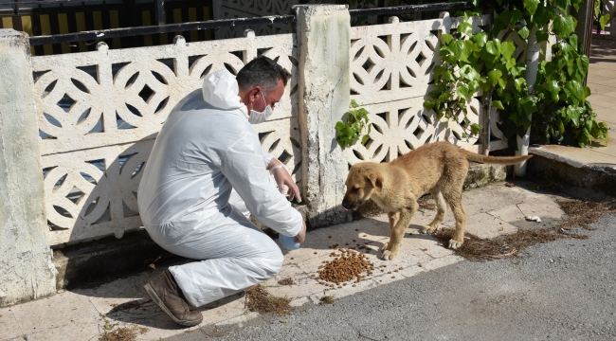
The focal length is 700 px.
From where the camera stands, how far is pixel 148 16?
33.1ft

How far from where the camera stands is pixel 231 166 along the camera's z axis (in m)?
4.46

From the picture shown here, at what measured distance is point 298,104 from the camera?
578cm

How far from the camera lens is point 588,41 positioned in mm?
7324

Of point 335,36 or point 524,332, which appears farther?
point 335,36

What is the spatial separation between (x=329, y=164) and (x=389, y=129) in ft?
2.44

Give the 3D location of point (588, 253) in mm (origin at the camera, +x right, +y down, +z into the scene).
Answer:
(2283, 674, 5703)

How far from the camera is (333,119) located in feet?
19.3

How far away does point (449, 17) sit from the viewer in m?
6.36

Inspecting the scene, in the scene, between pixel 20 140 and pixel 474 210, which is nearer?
pixel 20 140

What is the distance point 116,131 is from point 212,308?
1453mm

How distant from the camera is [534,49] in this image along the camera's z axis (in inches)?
268

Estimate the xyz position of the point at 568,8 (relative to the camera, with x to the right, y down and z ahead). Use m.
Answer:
(2.68, -1.67, 7.23)

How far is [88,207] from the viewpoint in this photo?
17.2 ft

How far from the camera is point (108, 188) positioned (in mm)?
5152

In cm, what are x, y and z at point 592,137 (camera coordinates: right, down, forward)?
(299, -34, 737)

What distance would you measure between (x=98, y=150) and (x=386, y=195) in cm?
221

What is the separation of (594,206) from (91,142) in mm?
4553

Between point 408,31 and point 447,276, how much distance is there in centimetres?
218

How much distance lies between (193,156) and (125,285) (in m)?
1.27

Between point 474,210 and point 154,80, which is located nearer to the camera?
point 154,80

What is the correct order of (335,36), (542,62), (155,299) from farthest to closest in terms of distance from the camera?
(542,62) > (335,36) > (155,299)

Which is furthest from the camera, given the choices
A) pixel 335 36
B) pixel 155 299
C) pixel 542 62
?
pixel 542 62
